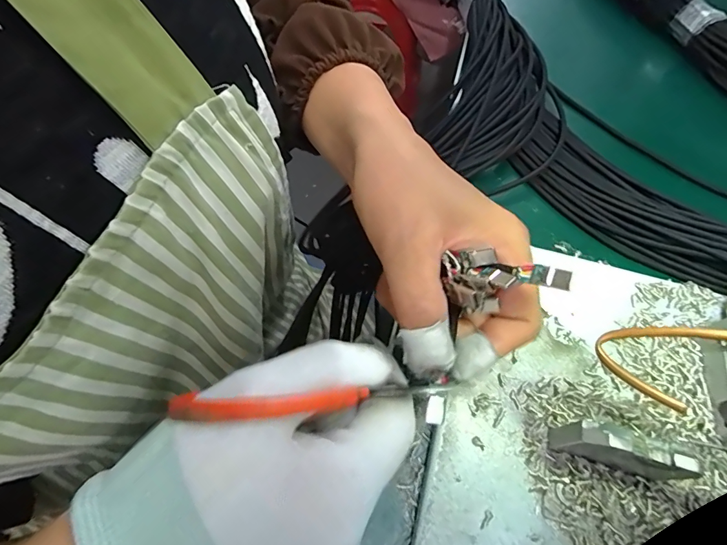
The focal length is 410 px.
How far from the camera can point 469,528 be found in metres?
0.19

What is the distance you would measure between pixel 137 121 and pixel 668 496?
0.28 m

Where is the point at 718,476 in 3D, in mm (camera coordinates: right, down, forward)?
(178, 102, 204)

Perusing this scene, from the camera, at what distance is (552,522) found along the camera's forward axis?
0.20m

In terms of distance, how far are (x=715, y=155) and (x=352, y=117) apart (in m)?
0.41

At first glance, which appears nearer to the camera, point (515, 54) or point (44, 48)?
point (44, 48)

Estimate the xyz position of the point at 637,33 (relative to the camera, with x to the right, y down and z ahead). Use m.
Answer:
(0.285, -0.248, 0.424)

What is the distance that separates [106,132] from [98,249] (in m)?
0.04

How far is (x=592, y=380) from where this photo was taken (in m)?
0.23

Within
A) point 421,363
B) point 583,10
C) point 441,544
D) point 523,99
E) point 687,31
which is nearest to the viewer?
point 421,363

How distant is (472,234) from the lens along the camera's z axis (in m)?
0.17

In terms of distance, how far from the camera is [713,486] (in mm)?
203

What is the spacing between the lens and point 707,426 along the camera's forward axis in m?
0.21

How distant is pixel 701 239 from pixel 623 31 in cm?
28.5

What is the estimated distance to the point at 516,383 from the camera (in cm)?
22.6

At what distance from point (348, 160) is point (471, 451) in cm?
16.5

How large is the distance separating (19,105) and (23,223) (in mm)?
34

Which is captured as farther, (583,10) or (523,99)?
(583,10)

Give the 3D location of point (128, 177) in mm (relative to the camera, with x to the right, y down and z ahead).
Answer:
(-79, -32, 137)

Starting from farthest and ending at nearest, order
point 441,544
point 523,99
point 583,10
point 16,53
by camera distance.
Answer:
point 583,10 > point 523,99 > point 441,544 > point 16,53

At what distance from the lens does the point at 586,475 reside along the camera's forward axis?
19.7cm

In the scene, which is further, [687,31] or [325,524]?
[687,31]

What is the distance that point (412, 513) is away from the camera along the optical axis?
206 millimetres
